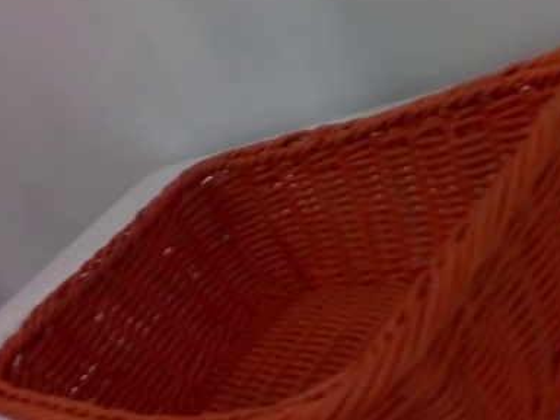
Q: Kindly provide the distance between the spot at (x=467, y=267) and the spot at (x=534, y=305). (in inches)
A: roughly 2 inches
Q: Does the spot at (x=61, y=3) lie farther from the camera than the spot at (x=123, y=286)? Yes or no?
A: yes
Q: Tell me how far into the scene the spot at (x=534, y=305) sits, measured from the camera. (in inches)
A: roughly 12 inches
Q: Where along the depth axis is the spot at (x=527, y=277), counting from the camera in inches?
A: roughly 11 inches
Q: Tell me the distance from the camera to the spot at (x=121, y=50). (in inches)
A: roughly 37 inches
Q: How far do you reckon the spot at (x=123, y=286) is from the spot at (x=61, y=3) in inches?
A: roughly 21 inches
Q: What's the as-the-crow-flies distance from the spot at (x=121, y=50) to the spot at (x=527, y=277) in inches?
A: roughly 28 inches
Q: What's the depth to the spot at (x=467, y=267) in inches?
A: roughly 10 inches
